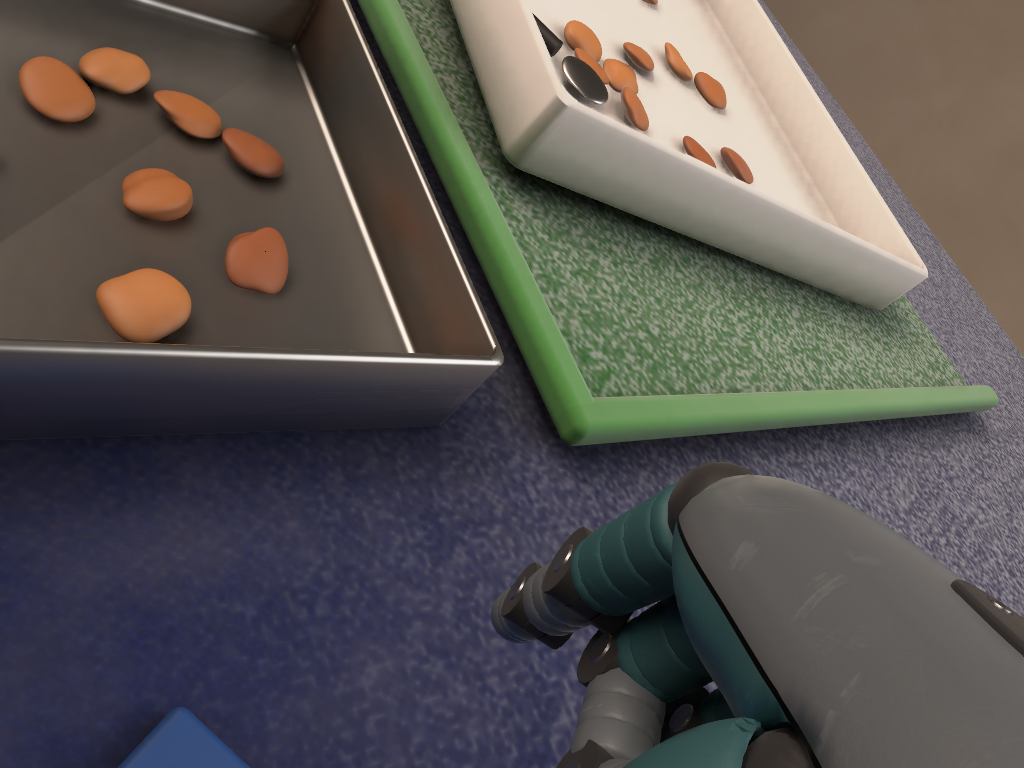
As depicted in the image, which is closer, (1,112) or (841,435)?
(1,112)

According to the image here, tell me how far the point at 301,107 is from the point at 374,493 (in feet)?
0.707

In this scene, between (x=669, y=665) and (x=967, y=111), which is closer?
(x=669, y=665)

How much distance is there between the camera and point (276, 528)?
308mm

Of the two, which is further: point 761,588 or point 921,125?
point 921,125

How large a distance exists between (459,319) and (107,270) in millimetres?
134

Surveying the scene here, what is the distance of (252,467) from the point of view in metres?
0.316

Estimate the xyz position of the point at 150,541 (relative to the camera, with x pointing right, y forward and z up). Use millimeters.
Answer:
(-113, 279, -49)

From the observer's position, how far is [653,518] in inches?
5.84

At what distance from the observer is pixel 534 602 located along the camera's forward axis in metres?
0.190

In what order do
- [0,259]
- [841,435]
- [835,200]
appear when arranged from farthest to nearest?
[835,200]
[841,435]
[0,259]

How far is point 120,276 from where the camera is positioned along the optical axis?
1.034 feet

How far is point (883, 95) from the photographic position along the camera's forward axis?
6.900ft

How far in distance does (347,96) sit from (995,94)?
193.2cm

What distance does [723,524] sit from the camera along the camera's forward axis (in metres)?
0.122

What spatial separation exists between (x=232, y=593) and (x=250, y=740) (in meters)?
0.046

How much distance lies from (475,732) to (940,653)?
0.807 feet

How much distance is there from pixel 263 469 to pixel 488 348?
98mm

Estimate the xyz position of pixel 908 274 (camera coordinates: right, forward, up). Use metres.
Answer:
(0.304, 0.683, 0.084)

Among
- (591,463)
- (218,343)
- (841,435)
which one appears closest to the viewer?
(218,343)

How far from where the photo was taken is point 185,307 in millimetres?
321

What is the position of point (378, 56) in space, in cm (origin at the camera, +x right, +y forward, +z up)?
(-7.9, 52.6, 19.4)

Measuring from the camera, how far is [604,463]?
1.427 ft
